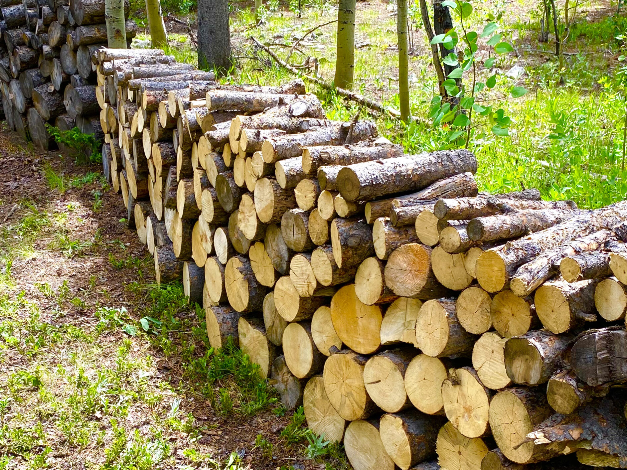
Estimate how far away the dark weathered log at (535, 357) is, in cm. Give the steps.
Edge pixels: (504, 346), (572, 346)
True span ≈ 25.6 cm
Span in pixels = 572 - 504 = 68 px
Focal length ≈ 640 px
Distance from the camera = focal length × true span / span in pixels = 640 × 25.6 / 68 = 240.9 cm
